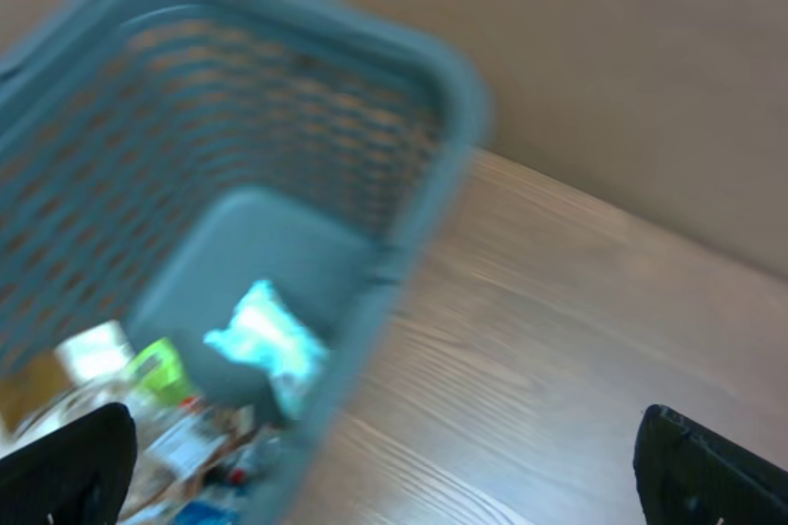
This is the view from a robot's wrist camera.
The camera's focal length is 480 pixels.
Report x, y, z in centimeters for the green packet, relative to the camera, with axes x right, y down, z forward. [-20.6, 9.9, 44.0]
